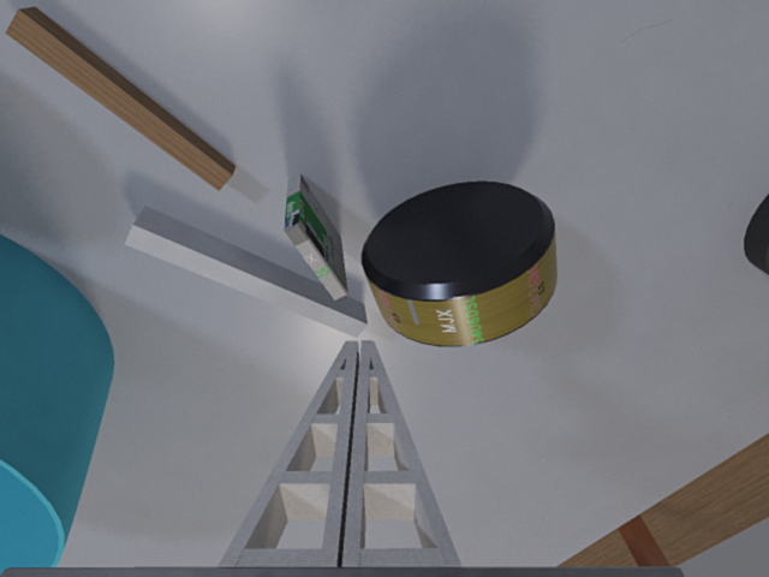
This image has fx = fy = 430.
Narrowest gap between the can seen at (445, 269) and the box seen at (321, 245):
0.9 cm
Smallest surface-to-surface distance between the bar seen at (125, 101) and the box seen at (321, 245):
2.4 cm
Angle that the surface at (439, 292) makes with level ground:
49 degrees
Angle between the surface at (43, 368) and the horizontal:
83 degrees
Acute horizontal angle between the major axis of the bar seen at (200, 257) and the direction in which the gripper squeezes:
36 degrees
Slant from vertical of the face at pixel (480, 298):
86 degrees
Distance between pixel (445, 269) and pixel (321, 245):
5.5 cm
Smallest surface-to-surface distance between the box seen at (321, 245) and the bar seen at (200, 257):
2.7 cm
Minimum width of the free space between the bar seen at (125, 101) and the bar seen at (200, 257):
3.0 cm
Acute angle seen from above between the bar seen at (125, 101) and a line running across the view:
47 degrees
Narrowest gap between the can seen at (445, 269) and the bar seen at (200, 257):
3.1 cm
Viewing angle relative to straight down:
38 degrees
